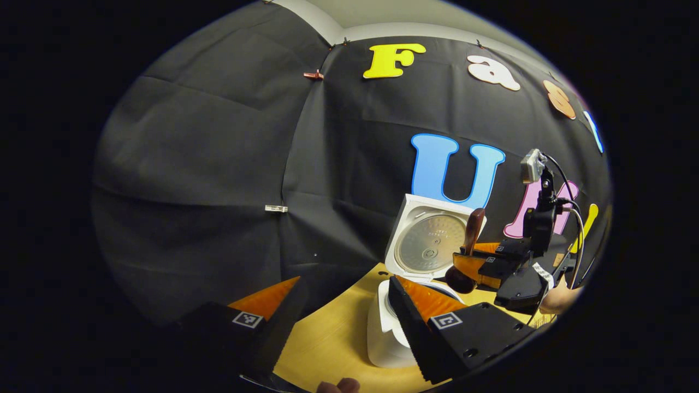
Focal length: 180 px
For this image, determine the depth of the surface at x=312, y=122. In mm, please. 703 millimeters
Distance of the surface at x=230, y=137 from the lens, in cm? 44.7 centimeters
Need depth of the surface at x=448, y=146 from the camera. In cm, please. 50.4 centimeters
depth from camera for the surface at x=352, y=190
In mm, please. 745 millimeters
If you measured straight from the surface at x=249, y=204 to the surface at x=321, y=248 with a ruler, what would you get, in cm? 40.7 centimeters
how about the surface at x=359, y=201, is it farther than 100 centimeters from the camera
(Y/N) N
